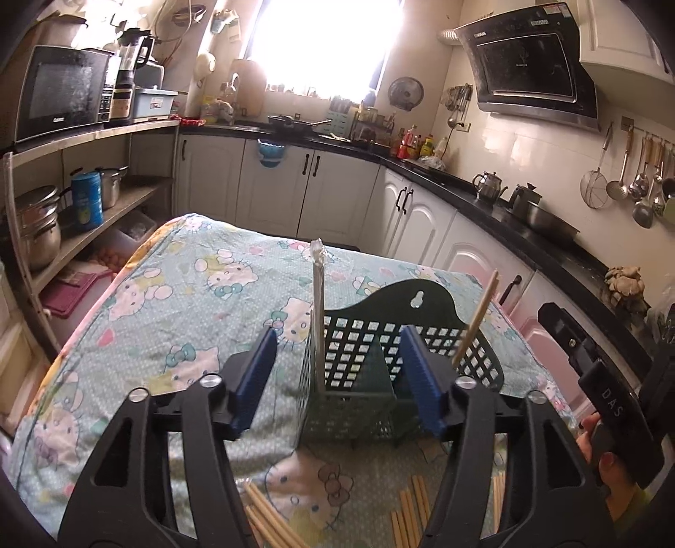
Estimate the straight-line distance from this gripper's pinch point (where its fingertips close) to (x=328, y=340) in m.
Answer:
0.10

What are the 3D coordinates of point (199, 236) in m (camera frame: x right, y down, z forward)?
(-0.273, -0.065, 0.465)

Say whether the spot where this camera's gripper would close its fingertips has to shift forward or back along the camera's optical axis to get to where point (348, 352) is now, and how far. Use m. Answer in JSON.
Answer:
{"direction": "forward", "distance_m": 0.107}

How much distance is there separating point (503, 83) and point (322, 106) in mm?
1329

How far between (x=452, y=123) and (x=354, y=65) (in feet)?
3.03

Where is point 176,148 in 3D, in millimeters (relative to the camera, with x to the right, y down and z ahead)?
(-940, -706, 1190)

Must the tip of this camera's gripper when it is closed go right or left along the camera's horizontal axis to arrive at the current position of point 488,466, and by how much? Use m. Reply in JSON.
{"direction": "right", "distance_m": 0.035}

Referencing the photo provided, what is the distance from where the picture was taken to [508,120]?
110.5 cm

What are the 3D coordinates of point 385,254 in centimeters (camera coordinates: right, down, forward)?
(25.5, -7.5, 135.9)

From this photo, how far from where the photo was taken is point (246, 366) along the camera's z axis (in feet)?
0.28

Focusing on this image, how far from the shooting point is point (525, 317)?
508 mm

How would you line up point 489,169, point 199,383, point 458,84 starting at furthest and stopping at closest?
point 458,84, point 489,169, point 199,383

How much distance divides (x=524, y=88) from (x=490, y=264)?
1.07 m

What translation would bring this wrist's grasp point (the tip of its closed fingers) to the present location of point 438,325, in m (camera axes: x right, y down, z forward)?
(0.099, 0.020, 0.103)

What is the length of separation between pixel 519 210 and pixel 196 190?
174.4 cm

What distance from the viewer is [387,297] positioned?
0.21 metres

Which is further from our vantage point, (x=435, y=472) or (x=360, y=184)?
(x=360, y=184)

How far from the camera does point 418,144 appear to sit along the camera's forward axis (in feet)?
5.60

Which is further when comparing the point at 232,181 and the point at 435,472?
the point at 232,181

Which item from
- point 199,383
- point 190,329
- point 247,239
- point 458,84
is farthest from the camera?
point 458,84

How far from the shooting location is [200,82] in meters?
1.33

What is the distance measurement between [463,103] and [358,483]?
2.15 m

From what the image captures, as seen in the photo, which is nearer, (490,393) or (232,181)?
(490,393)

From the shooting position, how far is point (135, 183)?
1.08 metres

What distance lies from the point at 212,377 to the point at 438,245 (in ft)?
3.13

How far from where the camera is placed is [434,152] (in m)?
1.66

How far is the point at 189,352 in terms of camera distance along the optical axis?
0.26 metres
